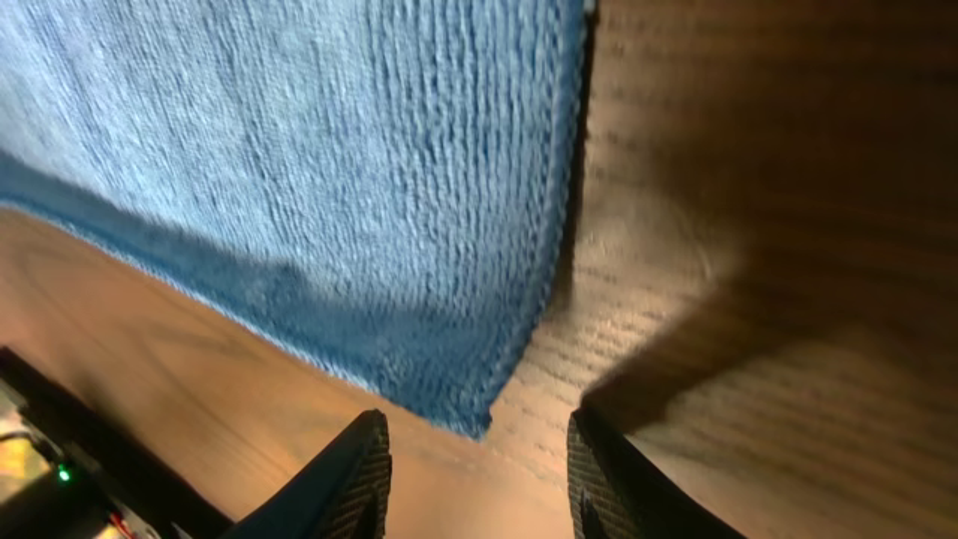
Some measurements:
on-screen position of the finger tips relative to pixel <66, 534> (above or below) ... above
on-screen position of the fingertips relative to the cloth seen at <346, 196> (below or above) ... below
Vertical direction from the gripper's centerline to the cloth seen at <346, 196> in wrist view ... up
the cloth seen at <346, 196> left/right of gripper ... left
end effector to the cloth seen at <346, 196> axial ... 0.018m
